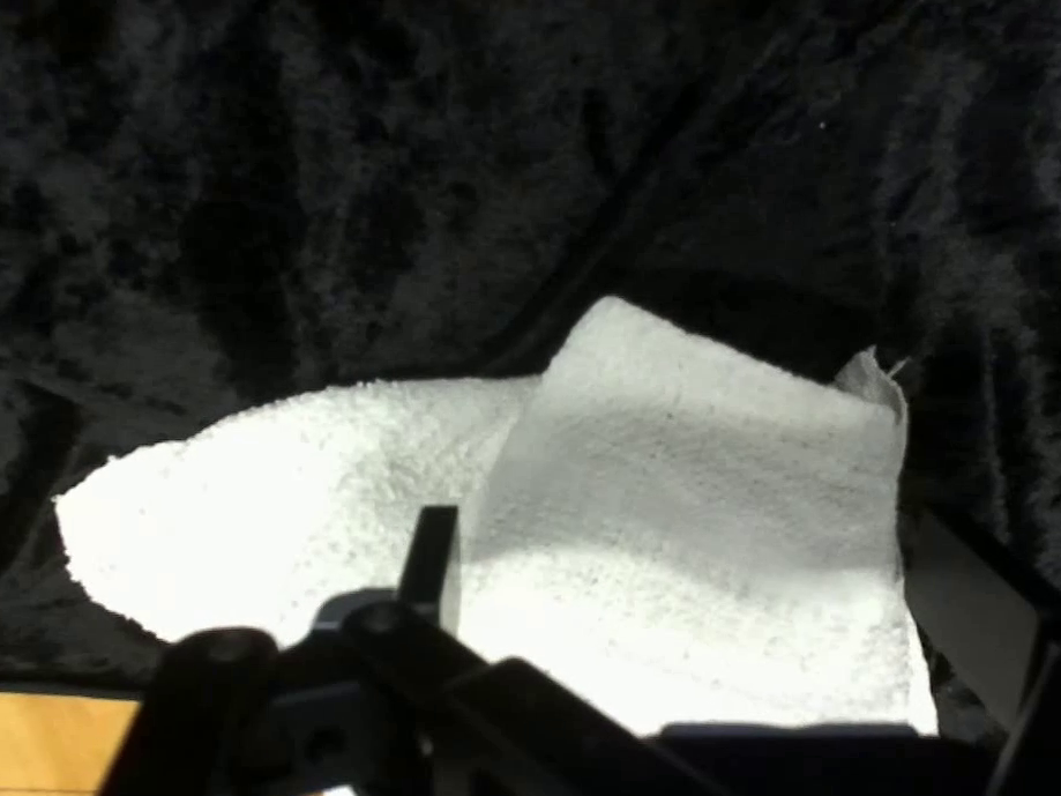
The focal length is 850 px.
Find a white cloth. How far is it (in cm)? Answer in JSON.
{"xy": [667, 475], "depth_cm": 16.7}
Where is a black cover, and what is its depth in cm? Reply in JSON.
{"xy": [164, 211], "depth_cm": 18.4}
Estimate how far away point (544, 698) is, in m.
0.092
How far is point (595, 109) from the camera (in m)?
0.170
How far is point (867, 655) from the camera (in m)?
0.170
